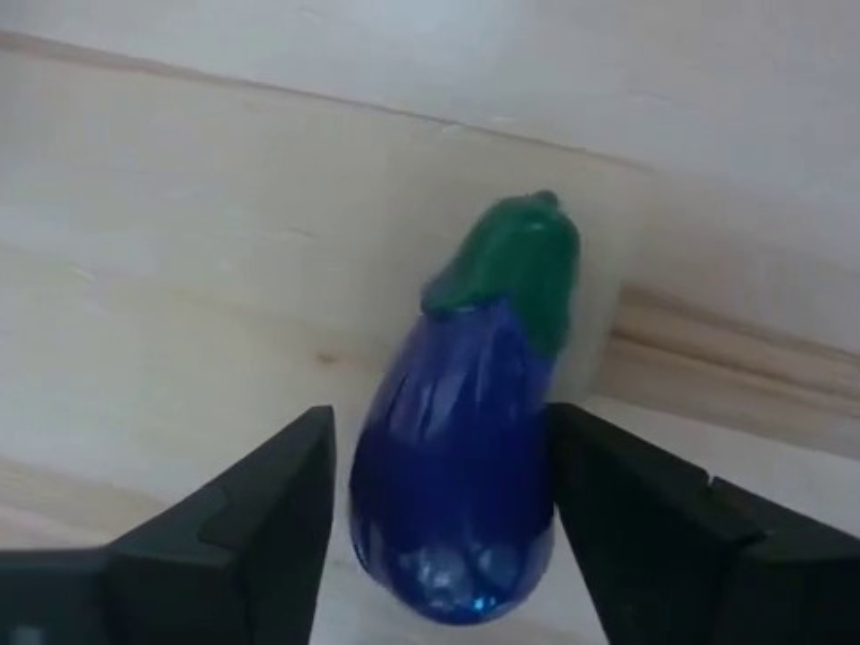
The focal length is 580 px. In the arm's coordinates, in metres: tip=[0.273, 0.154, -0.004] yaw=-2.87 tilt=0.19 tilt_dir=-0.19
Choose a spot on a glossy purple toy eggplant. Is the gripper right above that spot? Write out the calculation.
Glossy purple toy eggplant: pixel (450, 495)
Spot straight below the gripper: (443, 426)
Error right in the image ≈ 0.003 m
Error up in the image ≈ -0.005 m
Image right, in the arm's axes = (cos(yaw), sin(yaw)) = (cos(-2.87), sin(-2.87)) = (-0.963, -0.268)
Image up, in the arm's axes = (-sin(yaw), cos(yaw)) = (0.268, -0.963)
Move = error right · image right + error up · image up = 0.003 · (-0.963, -0.268) + (-0.005) · (0.268, -0.963) = (-0.004, 0.004) m
Goal = tip + move = (0.273, 0.154) + (-0.004, 0.004) = (0.269, 0.158) m
Length of the move = √((-0.004)² + 0.004²) = 0.006 m
Lined up (within 0.02 m)? 0.006 < 0.02, so yes
